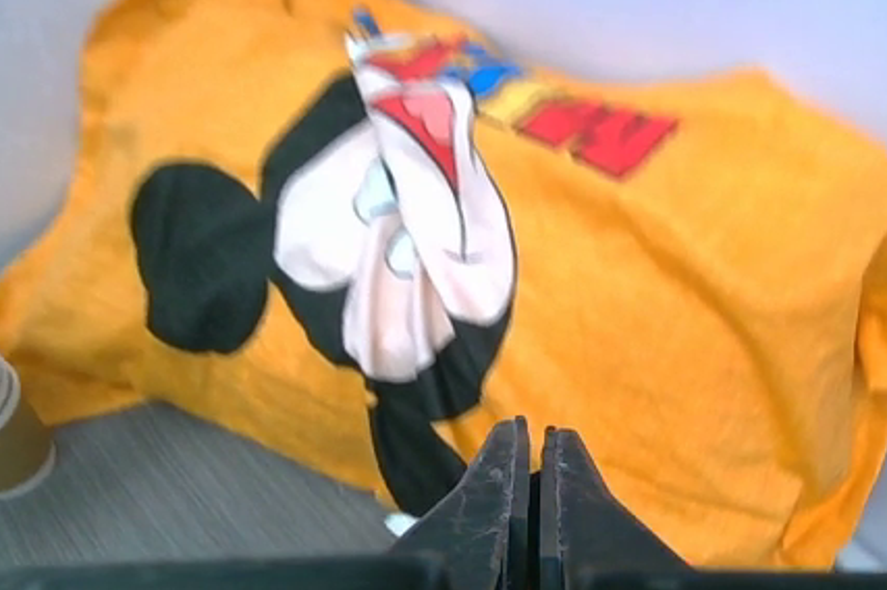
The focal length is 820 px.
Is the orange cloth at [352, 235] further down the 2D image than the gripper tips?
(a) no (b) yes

a

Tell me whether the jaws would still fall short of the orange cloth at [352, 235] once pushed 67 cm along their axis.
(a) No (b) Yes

a

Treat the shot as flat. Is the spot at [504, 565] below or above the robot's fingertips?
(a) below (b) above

a

